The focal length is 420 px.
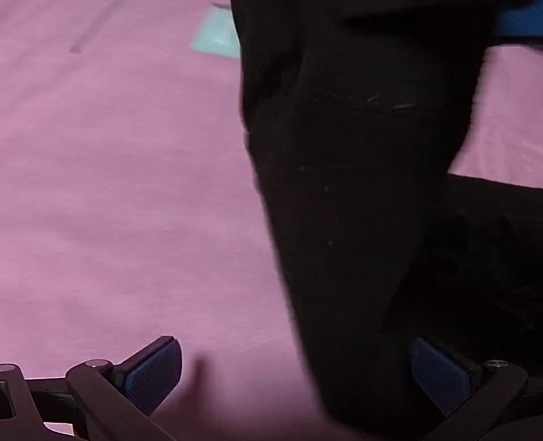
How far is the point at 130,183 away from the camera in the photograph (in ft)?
0.71

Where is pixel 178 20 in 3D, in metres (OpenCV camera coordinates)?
(-0.075, -0.156, 0.299)

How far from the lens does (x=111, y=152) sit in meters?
0.23

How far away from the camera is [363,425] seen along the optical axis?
0.15m

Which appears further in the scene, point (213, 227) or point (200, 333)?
point (213, 227)

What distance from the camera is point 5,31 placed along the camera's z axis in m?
0.28

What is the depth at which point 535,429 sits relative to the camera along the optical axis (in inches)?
2.23

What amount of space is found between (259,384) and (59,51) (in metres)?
0.28

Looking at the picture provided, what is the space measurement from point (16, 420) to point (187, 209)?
0.15 m

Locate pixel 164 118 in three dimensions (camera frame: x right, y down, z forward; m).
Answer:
(-0.066, -0.062, 0.247)

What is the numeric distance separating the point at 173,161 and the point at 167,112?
0.04 meters

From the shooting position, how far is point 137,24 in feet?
0.97

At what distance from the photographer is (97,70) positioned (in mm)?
266

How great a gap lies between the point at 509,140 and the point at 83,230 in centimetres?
28.4

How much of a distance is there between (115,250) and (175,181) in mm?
50

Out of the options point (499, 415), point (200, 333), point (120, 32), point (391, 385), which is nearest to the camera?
point (499, 415)

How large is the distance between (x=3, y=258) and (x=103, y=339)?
0.246 feet

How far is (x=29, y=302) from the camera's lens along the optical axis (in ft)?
0.57

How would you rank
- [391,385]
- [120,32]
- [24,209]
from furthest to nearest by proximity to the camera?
1. [120,32]
2. [24,209]
3. [391,385]

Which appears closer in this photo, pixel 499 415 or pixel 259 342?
pixel 499 415

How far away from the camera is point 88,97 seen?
0.25 meters

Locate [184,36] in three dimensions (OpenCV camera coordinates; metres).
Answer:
(-0.066, -0.136, 0.288)

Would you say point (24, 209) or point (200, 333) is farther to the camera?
point (24, 209)
